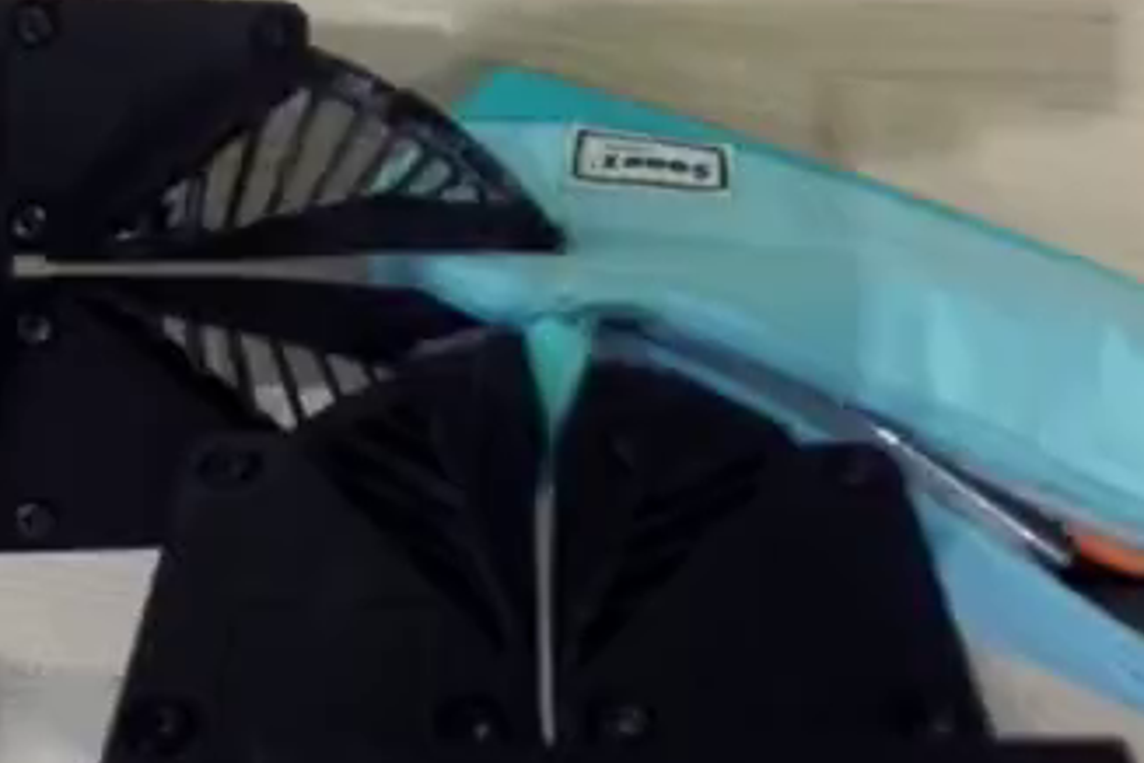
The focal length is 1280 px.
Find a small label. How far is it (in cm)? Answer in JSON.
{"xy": [617, 159], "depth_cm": 25.3}
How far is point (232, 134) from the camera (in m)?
0.200
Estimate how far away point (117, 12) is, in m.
0.196
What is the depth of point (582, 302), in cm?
22.2
